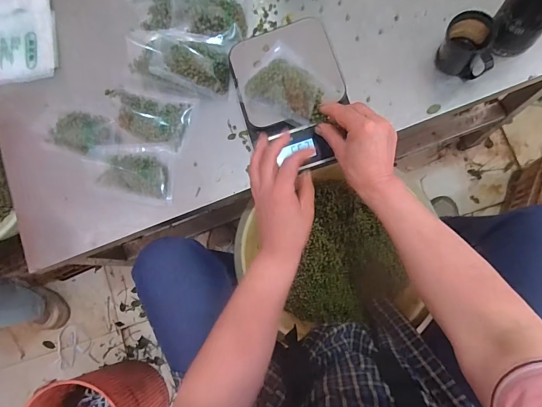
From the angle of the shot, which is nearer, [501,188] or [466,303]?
[466,303]

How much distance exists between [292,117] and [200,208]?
200 mm

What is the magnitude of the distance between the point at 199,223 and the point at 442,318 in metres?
0.652

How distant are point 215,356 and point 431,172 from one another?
0.847 meters

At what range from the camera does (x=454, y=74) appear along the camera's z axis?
1.793ft

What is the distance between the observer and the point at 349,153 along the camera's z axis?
1.399ft

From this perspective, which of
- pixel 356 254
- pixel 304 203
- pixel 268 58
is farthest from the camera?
pixel 356 254

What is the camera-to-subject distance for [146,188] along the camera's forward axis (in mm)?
527

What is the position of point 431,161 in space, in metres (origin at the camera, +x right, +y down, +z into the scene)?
(0.456, -0.114, 0.985)

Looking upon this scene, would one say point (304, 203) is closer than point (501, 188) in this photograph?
Yes

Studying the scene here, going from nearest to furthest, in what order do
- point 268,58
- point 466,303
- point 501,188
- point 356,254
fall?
point 466,303, point 268,58, point 356,254, point 501,188

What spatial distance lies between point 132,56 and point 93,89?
0.286 ft

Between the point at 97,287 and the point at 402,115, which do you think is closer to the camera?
the point at 402,115

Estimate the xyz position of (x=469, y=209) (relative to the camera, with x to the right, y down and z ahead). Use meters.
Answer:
(0.551, 0.022, 0.948)

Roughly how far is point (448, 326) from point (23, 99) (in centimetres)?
72.9

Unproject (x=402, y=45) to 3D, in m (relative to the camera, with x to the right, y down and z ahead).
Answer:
(0.206, -0.244, 0.563)

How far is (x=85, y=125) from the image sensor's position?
566 mm

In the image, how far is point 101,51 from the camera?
0.616 m

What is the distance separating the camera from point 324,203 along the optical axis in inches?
27.70

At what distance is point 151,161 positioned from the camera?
1.806 feet

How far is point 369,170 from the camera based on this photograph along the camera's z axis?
417 mm

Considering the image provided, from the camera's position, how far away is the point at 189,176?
543mm

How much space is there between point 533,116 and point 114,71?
3.469 feet
